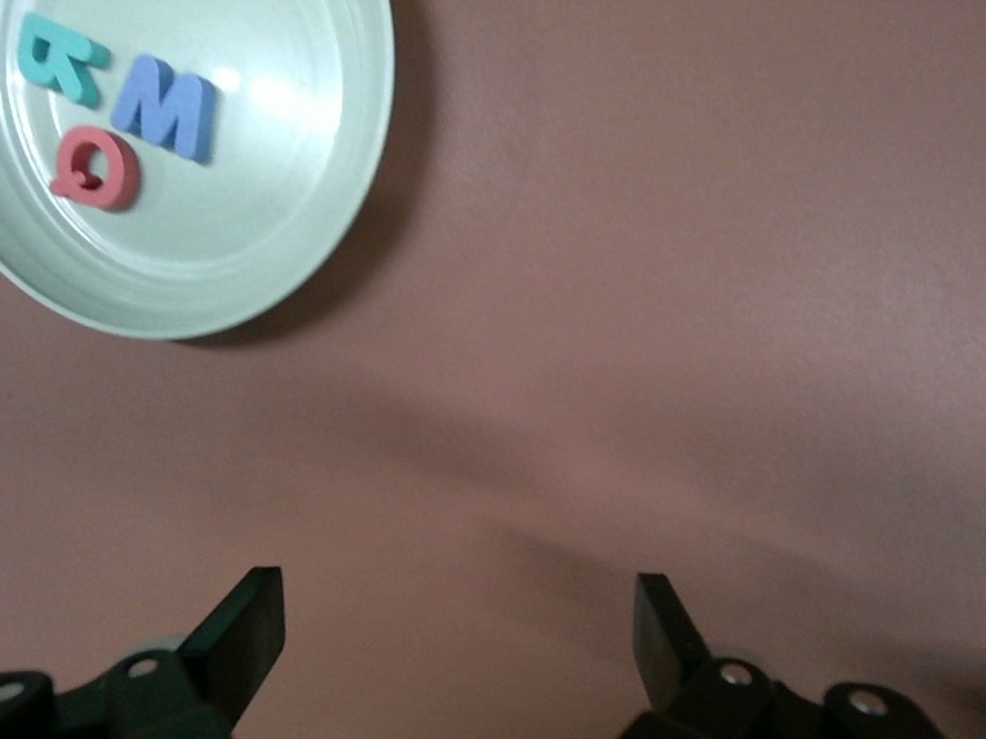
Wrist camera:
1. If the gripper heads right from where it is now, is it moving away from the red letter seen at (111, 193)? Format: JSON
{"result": true}
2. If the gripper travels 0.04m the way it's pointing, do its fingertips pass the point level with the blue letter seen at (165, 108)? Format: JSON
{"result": false}
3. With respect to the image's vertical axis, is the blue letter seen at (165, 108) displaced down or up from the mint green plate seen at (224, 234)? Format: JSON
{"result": "up"}
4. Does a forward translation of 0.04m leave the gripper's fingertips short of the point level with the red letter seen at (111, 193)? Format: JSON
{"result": true}
